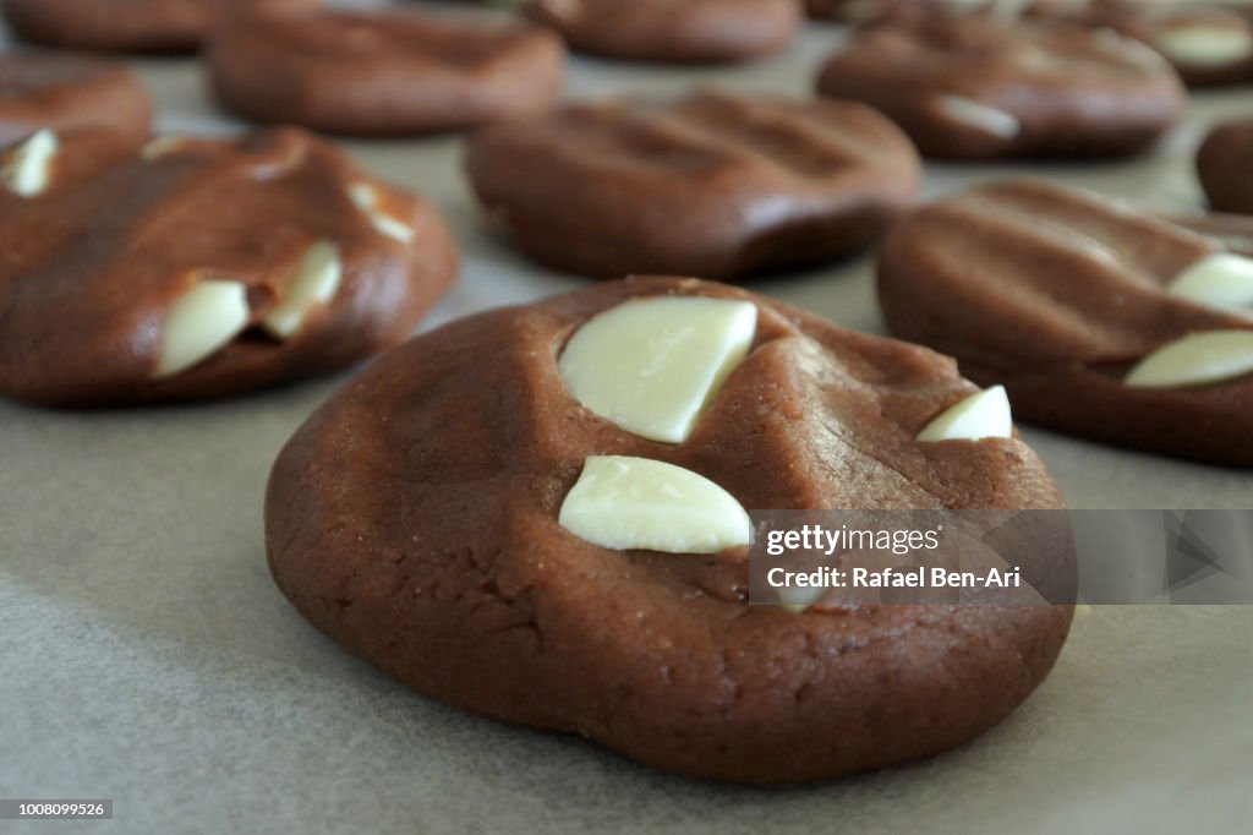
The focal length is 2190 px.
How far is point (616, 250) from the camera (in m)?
0.257
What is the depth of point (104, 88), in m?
0.286
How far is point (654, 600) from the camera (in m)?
0.168
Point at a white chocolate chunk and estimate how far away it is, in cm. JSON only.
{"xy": [658, 361], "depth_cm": 19.2}
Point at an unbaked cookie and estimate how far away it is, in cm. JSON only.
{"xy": [641, 529], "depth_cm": 17.2}
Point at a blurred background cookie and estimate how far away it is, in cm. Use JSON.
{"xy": [695, 181], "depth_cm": 25.5}
